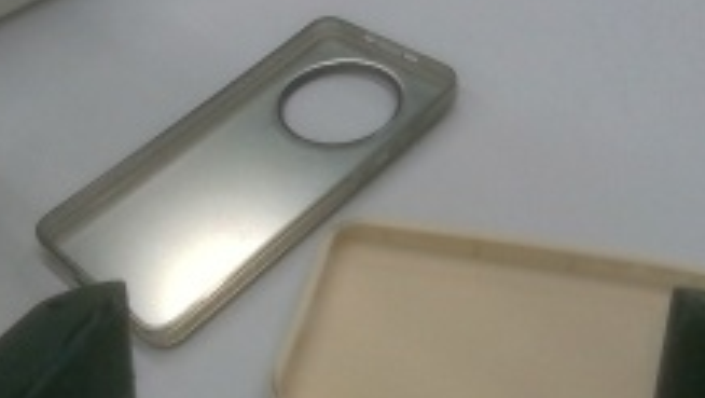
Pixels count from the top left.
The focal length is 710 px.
Compare the beige phone case located at (519, 354) with pixel (127, 244): which one is closer to the camera?
Answer: The beige phone case located at (519, 354).
How far back from the lens is pixel (367, 302)?
Answer: 23.5 cm.
Quick one: depth of pixel (376, 208)?
Answer: 26.5 cm.
